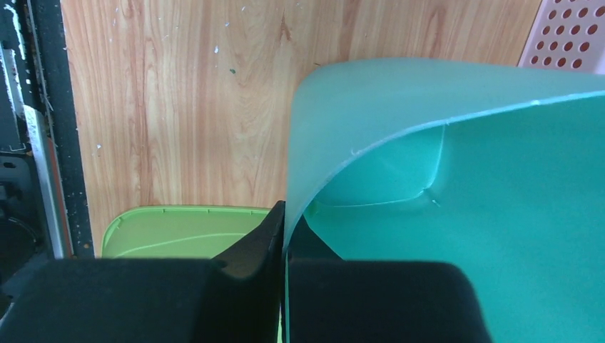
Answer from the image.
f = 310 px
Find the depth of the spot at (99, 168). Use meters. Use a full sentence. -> The distance between the lens and the spot at (99, 168) is 0.34 m.
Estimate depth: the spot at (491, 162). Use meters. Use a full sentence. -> In this image, the depth of the spot at (491, 162) is roughly 0.21 m.
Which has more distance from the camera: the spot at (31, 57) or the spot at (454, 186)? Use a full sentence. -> Ranking the spot at (454, 186) and the spot at (31, 57) by depth, the farther comes out as the spot at (31, 57).
